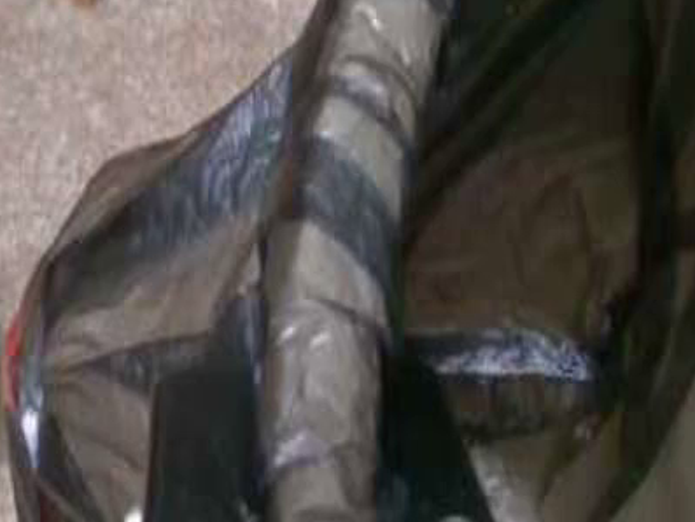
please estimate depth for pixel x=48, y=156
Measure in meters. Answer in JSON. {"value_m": 0.565}
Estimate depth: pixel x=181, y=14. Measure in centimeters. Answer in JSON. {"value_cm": 66.2}
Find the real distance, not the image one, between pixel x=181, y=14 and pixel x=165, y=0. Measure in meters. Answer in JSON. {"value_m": 0.016}
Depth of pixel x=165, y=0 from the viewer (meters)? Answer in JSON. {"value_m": 0.665}
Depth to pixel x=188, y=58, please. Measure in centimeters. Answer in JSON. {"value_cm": 64.1}
